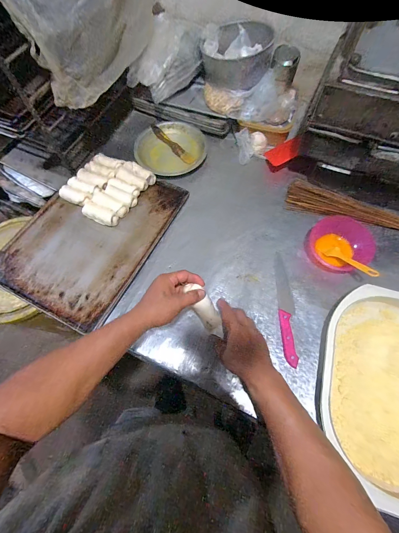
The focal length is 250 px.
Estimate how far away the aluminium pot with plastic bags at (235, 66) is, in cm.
71.5
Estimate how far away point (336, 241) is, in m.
0.576
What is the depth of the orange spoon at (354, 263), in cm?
57.1
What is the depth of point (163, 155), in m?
0.756
